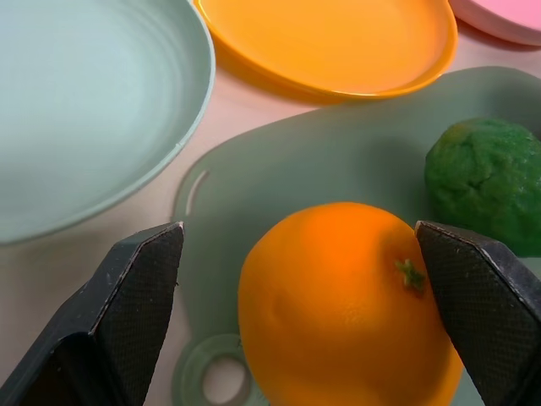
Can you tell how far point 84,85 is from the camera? 17.3 centimeters
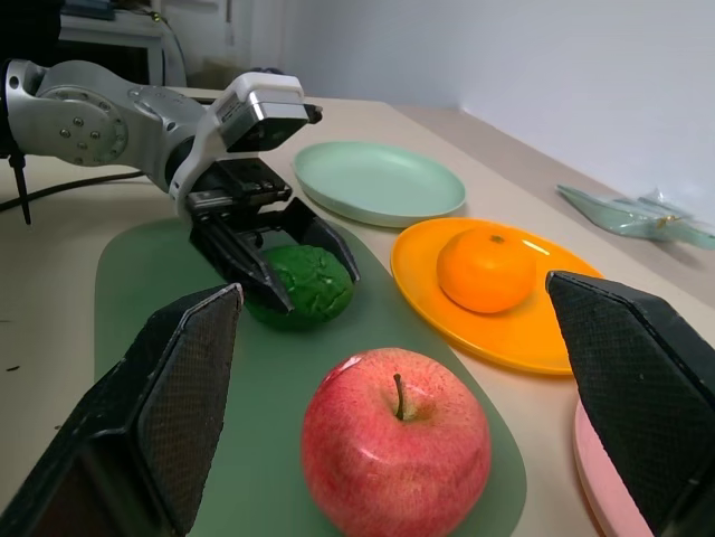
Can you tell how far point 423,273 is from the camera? 36.5 centimeters
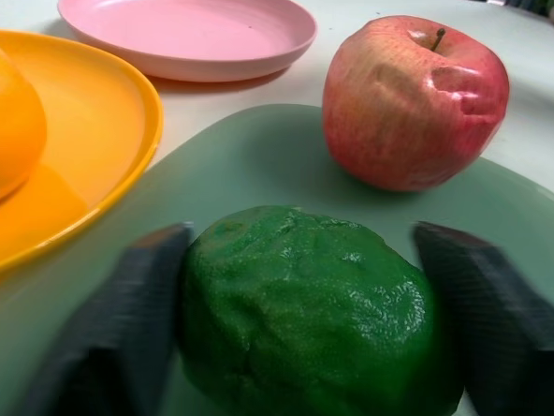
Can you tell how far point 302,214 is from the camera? 9.4 centimeters
